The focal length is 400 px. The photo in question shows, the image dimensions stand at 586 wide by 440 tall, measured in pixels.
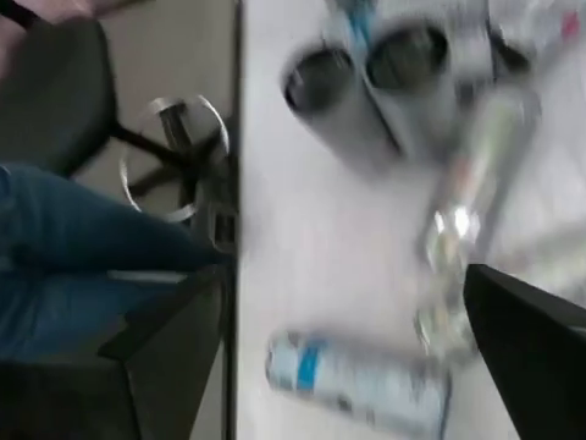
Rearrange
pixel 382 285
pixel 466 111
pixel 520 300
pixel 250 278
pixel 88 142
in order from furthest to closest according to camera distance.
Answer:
pixel 88 142
pixel 250 278
pixel 382 285
pixel 466 111
pixel 520 300

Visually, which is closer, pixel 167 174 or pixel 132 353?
pixel 132 353

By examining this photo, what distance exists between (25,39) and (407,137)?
114.5 cm

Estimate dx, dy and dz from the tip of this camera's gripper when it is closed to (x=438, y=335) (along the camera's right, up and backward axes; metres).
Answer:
(0.098, -0.072, -0.194)

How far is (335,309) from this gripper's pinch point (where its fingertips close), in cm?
30.3

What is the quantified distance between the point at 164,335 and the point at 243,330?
390 millimetres

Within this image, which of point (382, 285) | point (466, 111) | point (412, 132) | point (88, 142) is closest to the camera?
point (412, 132)

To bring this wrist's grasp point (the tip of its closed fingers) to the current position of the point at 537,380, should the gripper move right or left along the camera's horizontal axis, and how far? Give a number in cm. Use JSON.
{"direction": "right", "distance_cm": 3.2}

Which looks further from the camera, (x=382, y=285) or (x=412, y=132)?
(x=382, y=285)

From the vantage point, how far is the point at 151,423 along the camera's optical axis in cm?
6.5

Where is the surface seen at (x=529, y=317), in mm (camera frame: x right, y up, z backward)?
(46, -19, -75)

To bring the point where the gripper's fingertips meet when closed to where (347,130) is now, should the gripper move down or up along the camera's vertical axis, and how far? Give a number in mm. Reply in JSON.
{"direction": "up", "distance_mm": 84}

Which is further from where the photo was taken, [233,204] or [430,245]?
[233,204]

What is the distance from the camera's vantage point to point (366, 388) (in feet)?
1.037

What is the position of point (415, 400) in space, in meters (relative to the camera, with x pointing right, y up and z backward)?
(0.095, -0.139, -0.300)

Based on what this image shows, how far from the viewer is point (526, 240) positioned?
33.5cm

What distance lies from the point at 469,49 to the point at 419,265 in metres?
0.195

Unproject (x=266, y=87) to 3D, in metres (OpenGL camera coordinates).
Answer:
(-0.032, 0.163, -0.486)

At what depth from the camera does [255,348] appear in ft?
1.422

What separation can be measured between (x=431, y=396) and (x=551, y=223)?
17.9 centimetres

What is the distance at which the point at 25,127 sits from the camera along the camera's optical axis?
38.22 inches

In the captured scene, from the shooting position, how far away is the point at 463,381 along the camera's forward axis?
33.9 centimetres

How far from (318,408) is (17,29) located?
122.9 cm

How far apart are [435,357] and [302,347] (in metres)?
0.114

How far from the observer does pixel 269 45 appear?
494 millimetres

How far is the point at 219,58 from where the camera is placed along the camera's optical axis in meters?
1.594

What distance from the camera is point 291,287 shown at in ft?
1.401
